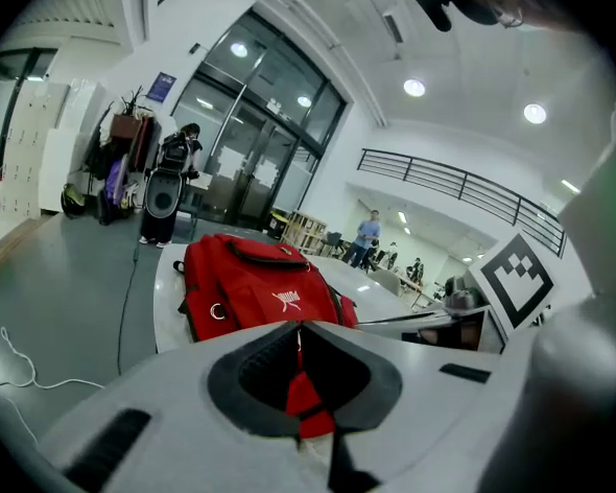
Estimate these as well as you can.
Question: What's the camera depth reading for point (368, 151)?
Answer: 447.8 cm

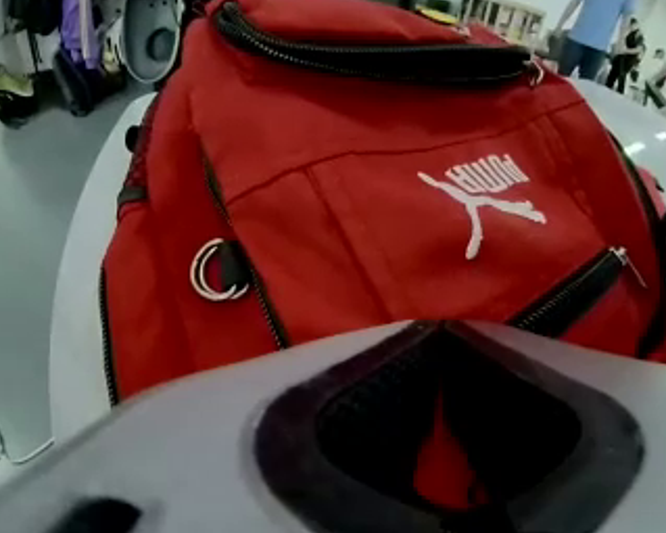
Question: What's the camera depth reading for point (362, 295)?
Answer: 12.3 cm

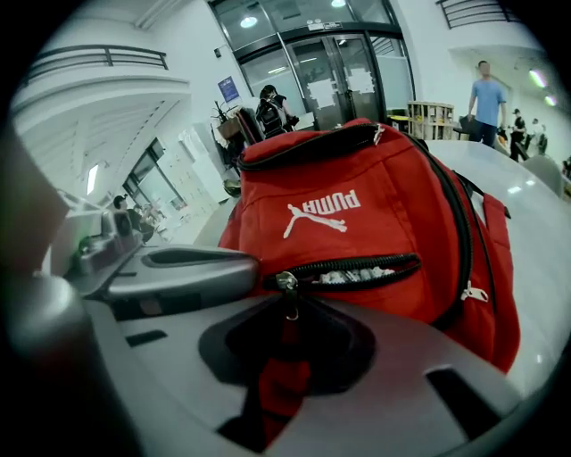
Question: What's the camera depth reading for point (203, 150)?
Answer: 209.5 cm

